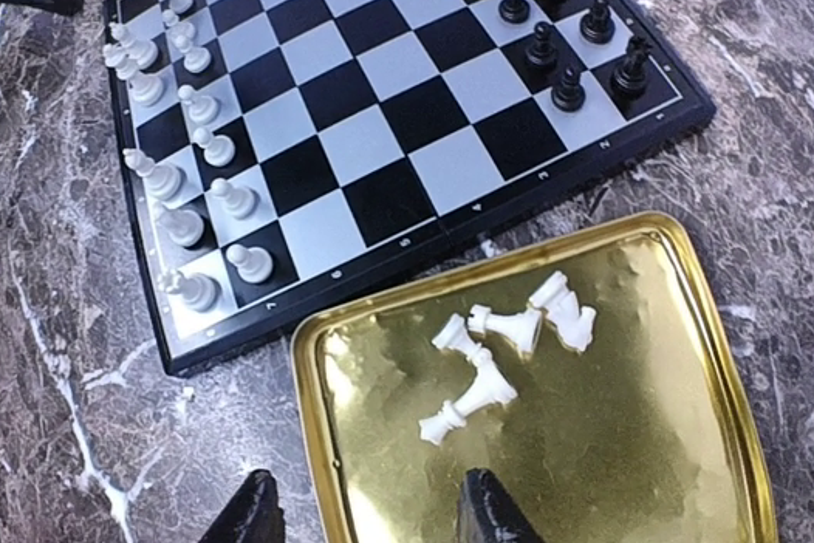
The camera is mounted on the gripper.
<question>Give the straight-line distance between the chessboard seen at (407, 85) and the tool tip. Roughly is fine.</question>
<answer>Around 8 inches</answer>
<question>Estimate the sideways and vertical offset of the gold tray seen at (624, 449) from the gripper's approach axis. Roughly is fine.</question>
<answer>4 inches to the right, 3 inches down</answer>
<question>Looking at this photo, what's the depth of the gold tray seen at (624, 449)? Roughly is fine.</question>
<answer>Around 7 inches</answer>
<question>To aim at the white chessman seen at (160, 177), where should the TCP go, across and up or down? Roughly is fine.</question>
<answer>4 inches to the left, 0 inches up</answer>
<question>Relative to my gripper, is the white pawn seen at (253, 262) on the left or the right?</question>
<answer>Left</answer>
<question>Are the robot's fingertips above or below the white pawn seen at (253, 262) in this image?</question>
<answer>Below</answer>
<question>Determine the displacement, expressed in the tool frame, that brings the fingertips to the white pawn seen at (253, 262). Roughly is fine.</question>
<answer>2 inches to the left, 1 inch down, 5 inches forward</answer>
